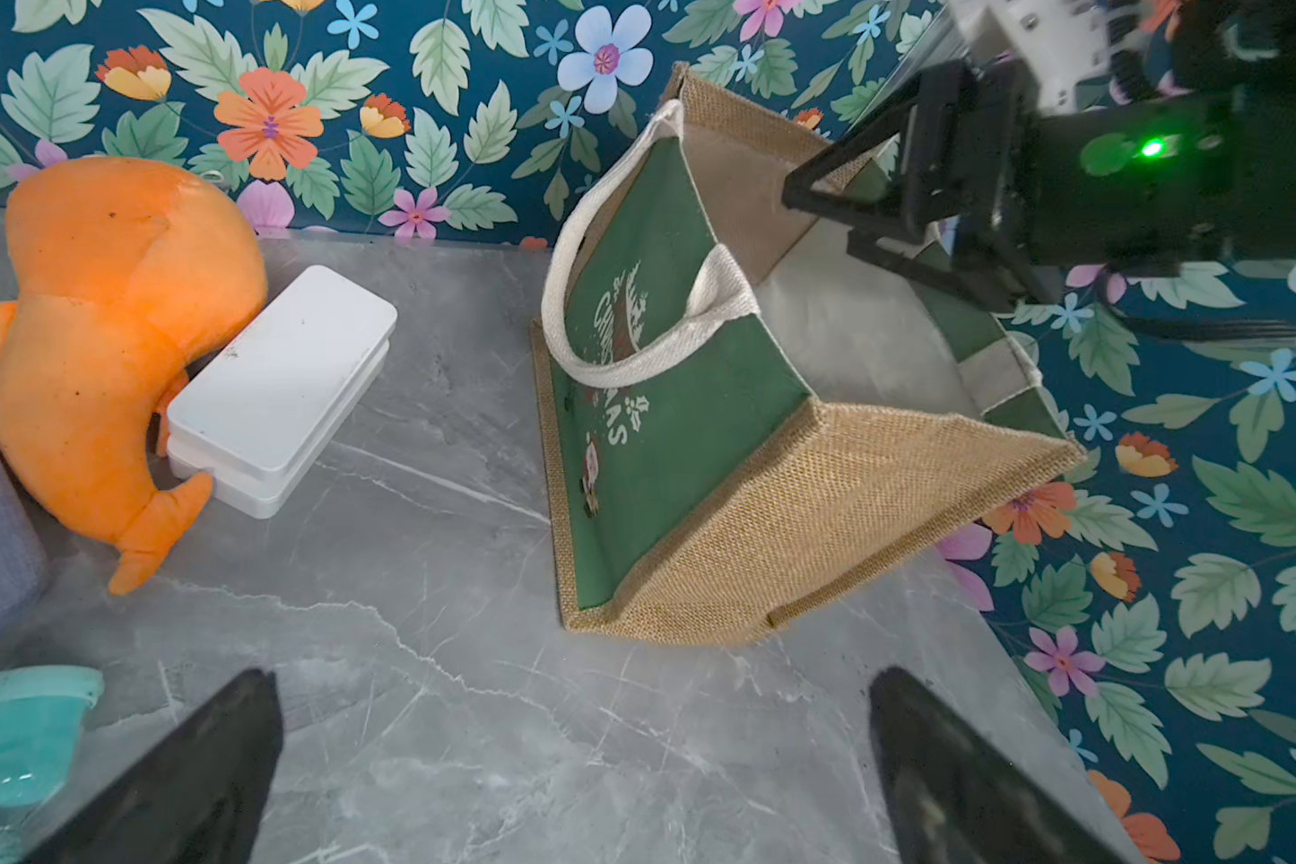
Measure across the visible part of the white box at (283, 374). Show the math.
Physical size ≈ 13.6 cm
Opposite edges: (212, 474), (350, 283)
Apparent size = √((350 − 212)² + (474 − 283)²) = 236 px
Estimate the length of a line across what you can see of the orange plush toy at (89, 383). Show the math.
Physical size ≈ 18.0 cm
Opposite edges: (54, 515), (151, 161)
Apparent size = √((151 − 54)² + (515 − 161)²) = 367 px
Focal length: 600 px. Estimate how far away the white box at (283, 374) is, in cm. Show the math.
Depth = focal length × physical size / apparent size = 600 × 13.6 / 236 = 34.6 cm
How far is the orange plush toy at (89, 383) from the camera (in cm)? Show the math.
Depth = focal length × physical size / apparent size = 600 × 18.0 / 367 = 29.4 cm
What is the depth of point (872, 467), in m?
0.283
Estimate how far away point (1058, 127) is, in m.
0.231
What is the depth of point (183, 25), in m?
0.370
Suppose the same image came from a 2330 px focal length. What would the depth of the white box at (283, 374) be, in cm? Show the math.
Depth = focal length × physical size / apparent size = 2330 × 13.6 / 236 = 134.3 cm
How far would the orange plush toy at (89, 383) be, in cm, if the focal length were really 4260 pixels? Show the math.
Depth = focal length × physical size / apparent size = 4260 × 18.0 / 367 = 208.9 cm
